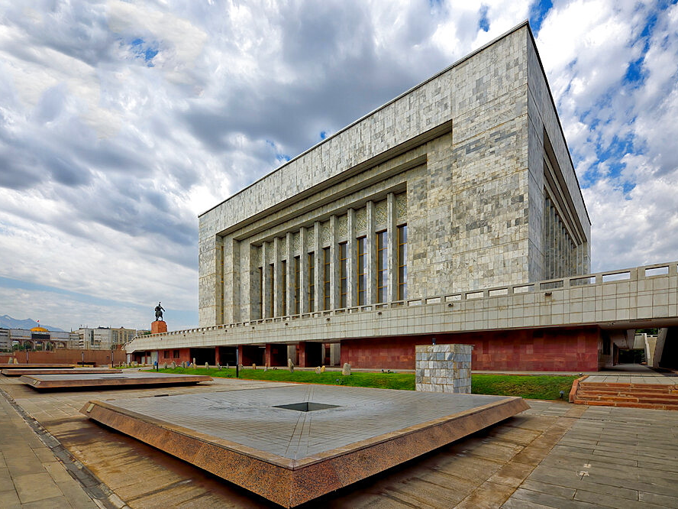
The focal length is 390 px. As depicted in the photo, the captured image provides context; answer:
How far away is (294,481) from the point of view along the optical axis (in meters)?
3.77

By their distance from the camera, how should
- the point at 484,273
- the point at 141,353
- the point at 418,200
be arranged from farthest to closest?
the point at 141,353 → the point at 418,200 → the point at 484,273

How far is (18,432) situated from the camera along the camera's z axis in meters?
8.46

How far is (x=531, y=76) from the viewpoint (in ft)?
85.3

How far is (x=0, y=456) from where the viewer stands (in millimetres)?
6467

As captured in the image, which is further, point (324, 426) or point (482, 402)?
point (482, 402)

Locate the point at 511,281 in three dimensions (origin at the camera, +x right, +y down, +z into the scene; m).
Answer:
(10.87, 1.70, 24.68)

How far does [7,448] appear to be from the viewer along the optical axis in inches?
277

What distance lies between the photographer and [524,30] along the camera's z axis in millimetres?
25606

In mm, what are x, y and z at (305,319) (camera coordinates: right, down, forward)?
(-2948, 5622, 34400)

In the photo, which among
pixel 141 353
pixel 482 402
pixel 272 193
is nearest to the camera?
pixel 482 402

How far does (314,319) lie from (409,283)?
834 cm

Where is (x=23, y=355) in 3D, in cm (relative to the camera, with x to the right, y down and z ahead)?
(-4687, 1491, 5898)

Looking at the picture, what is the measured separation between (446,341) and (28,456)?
22.6 metres

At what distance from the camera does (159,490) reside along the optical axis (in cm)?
485

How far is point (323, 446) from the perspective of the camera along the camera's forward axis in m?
4.80

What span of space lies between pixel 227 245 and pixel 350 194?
2356 cm

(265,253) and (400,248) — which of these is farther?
(265,253)

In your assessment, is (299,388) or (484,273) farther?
(484,273)

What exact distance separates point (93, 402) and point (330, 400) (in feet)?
19.2

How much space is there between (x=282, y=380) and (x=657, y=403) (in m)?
18.5

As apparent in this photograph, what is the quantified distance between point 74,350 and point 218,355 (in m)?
40.7

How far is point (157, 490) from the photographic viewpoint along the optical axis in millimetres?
4850
